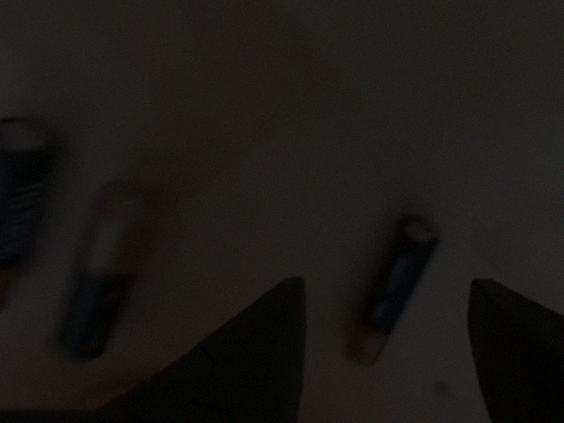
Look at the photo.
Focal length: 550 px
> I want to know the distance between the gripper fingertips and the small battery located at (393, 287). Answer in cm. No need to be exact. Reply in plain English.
Measured at the fingertips, my distance to the small battery located at (393, 287) is 2 cm.
